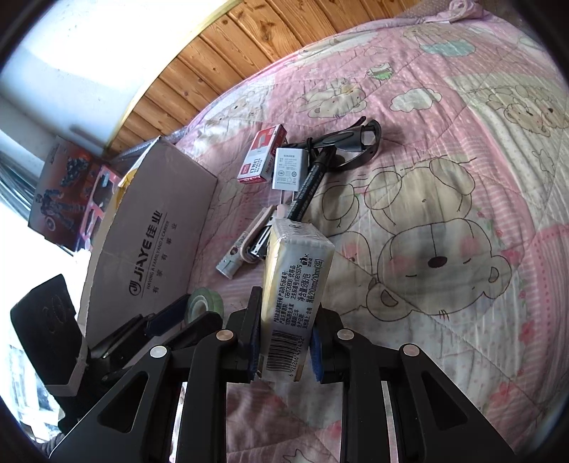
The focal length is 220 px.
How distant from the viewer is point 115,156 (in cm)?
72.3

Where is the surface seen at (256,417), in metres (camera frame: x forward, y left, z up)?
(0.141, 0.022, -0.157)

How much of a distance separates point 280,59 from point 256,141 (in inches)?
14.54

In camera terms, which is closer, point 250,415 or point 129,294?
point 250,415

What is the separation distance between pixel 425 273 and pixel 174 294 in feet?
0.889

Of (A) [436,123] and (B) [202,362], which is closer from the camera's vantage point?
(B) [202,362]

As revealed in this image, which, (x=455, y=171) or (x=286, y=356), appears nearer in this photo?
(x=286, y=356)

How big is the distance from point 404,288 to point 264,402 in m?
0.145

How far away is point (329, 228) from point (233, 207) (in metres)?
0.141

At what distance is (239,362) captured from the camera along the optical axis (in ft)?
0.231

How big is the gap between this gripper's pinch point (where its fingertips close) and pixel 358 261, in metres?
0.066

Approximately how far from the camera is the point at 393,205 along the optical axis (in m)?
0.157

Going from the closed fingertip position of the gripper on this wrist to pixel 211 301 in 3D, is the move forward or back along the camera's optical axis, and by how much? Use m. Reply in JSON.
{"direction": "forward", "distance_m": 0.033}

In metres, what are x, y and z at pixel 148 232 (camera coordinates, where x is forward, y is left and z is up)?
(0.236, 0.163, 0.004)

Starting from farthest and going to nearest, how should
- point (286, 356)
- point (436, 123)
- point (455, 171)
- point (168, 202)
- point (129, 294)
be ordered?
point (168, 202) > point (129, 294) > point (436, 123) > point (455, 171) > point (286, 356)

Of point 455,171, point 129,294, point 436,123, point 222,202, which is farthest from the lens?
point 222,202

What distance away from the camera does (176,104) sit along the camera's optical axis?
0.538 metres

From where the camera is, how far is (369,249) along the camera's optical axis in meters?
0.156

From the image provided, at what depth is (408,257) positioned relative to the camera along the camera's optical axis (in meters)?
0.135

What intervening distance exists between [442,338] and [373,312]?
0.054 metres

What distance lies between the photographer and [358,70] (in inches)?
10.19

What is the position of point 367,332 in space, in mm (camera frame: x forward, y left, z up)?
(131, -59, -66)

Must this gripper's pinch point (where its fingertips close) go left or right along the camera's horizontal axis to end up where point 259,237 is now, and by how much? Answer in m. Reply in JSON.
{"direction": "left", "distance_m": 0.021}

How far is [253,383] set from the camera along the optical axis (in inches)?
6.21

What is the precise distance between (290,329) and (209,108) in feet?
2.135

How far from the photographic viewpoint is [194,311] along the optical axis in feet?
0.576

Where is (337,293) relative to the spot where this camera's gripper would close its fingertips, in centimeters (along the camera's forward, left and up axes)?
(2.7, -4.0, -0.6)
